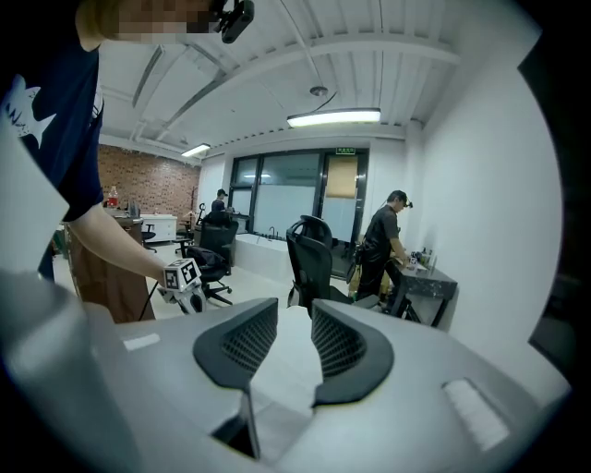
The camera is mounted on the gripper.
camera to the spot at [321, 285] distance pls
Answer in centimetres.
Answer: 66.3 cm
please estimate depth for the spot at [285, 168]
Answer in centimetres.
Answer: 305.8 cm
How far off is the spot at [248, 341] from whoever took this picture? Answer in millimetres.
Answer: 74 mm
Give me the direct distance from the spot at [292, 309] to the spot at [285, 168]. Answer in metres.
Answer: 3.155 m
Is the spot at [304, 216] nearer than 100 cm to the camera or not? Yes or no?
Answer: Yes
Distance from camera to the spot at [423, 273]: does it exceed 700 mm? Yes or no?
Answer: Yes
